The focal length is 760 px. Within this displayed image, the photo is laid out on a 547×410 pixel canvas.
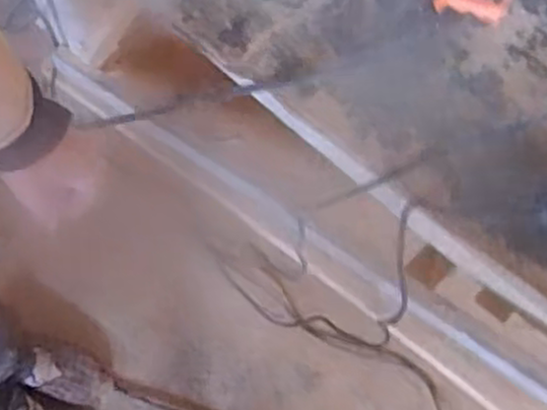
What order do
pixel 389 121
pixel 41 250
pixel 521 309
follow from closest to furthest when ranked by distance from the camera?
pixel 389 121 → pixel 521 309 → pixel 41 250

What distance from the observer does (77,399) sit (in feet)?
3.980

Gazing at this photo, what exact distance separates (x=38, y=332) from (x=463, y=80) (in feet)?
2.769

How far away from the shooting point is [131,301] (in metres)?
1.288

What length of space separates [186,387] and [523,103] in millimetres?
754

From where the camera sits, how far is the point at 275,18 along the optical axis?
734 millimetres

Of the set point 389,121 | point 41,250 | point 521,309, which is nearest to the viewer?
point 389,121

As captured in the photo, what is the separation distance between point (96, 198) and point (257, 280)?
0.315 meters

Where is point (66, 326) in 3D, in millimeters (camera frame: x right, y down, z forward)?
(-351, 206, 1261)

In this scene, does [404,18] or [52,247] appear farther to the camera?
[52,247]

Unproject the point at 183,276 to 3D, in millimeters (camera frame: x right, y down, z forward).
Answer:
(-156, 123, 1298)

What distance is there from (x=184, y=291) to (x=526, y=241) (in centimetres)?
72.6

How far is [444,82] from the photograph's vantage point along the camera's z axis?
725mm

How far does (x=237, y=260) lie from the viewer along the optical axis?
51.34 inches

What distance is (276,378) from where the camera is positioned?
125.9cm

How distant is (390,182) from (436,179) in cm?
4.1

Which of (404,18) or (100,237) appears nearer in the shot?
(404,18)

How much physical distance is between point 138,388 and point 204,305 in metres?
0.176

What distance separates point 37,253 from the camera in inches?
51.05

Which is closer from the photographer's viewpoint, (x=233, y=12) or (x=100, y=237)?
(x=233, y=12)

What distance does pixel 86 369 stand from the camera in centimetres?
123.4

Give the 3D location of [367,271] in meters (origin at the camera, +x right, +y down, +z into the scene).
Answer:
(0.122, 0.088, 1.012)

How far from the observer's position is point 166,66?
1.441 metres
